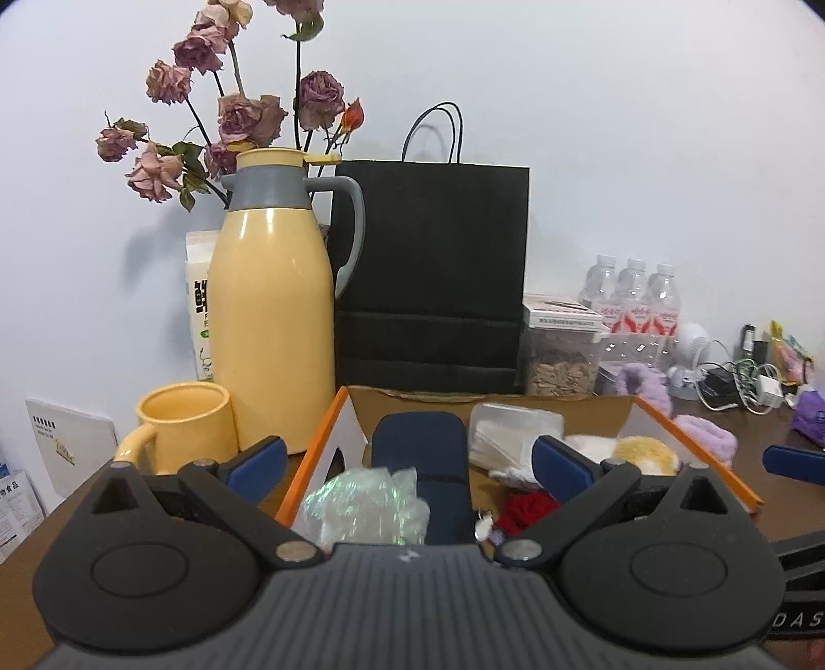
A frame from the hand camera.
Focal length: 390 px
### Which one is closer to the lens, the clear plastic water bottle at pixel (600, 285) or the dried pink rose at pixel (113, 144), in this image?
the dried pink rose

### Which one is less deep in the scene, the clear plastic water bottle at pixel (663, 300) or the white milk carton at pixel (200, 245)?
the white milk carton

